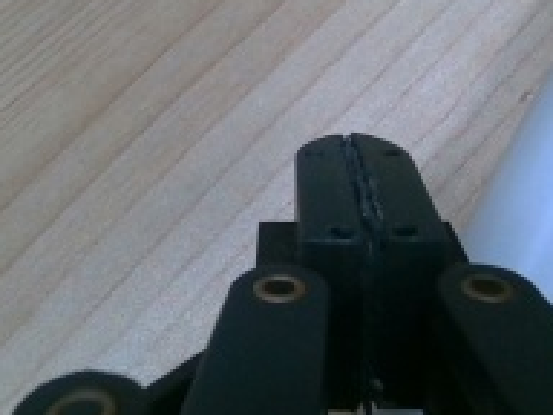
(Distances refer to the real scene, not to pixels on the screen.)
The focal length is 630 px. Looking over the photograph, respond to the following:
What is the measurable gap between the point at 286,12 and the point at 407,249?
0.268ft

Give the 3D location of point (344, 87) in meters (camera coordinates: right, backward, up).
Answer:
(0.015, -0.135, 0.026)

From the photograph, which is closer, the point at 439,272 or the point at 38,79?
the point at 439,272

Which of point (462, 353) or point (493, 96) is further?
point (493, 96)

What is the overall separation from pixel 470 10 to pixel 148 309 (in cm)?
9.5

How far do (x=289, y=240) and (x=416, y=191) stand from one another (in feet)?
0.06

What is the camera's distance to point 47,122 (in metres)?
0.14

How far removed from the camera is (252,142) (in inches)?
5.27

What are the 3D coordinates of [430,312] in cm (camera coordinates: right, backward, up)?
(1.8, -7.6, -1.2)

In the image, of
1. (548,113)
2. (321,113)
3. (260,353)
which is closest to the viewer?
(260,353)

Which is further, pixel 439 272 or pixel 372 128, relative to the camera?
pixel 372 128

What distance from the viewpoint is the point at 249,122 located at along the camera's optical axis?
0.443ft

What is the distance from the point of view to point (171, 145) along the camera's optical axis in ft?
0.44

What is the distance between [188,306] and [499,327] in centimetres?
7.4

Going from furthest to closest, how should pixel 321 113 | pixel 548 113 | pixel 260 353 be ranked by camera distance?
pixel 321 113, pixel 548 113, pixel 260 353

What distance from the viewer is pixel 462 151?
0.425ft

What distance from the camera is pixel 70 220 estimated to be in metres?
0.13

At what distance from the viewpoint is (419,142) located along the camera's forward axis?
0.13 metres

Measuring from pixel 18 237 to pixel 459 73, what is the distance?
0.10 meters

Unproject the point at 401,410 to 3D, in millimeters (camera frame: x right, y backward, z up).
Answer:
(18, -90, -28)

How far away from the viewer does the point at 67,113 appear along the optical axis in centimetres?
13.9

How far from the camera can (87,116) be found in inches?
5.44

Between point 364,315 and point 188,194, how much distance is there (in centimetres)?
6.3
